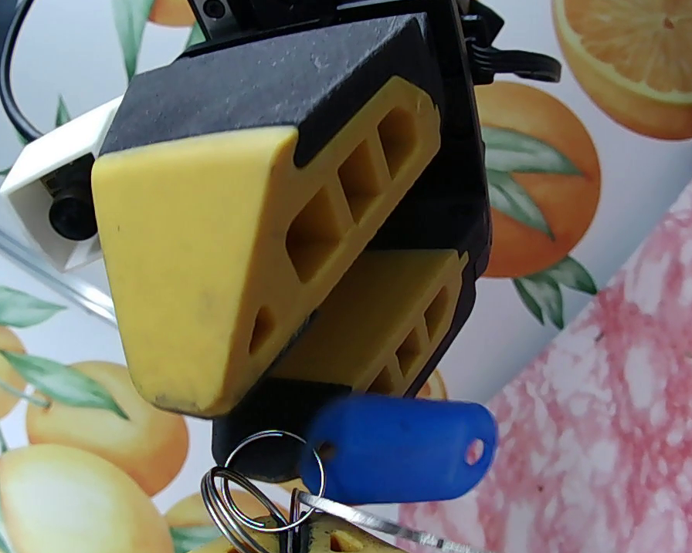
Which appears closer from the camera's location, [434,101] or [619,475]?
[434,101]

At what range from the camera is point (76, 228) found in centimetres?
14.3

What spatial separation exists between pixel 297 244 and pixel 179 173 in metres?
0.019

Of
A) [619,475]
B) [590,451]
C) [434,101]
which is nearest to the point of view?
[434,101]

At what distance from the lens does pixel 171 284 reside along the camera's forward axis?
2.56 inches

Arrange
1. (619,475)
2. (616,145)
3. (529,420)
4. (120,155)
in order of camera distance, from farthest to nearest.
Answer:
(529,420), (616,145), (619,475), (120,155)

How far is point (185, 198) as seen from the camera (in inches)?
2.44

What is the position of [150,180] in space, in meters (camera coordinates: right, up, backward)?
(-0.025, 0.012, -0.063)

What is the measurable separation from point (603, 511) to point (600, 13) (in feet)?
1.786

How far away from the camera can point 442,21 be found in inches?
3.64

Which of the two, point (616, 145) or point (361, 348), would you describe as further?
point (616, 145)

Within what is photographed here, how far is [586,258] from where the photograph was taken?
2.184 feet

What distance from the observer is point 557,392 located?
61.5cm

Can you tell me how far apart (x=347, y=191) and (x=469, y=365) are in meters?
0.753

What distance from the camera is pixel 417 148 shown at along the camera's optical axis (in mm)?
83

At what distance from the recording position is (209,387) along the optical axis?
6.6cm

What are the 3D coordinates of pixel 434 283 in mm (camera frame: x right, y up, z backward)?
(18, -1, -108)

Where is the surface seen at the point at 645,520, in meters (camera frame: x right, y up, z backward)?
(0.278, -0.216, -0.367)

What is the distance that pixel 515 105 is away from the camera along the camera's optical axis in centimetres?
58.1

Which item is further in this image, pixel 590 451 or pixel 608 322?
pixel 608 322

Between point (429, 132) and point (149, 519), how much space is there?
694 mm

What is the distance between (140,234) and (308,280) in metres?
0.023

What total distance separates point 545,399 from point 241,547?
63.6 centimetres
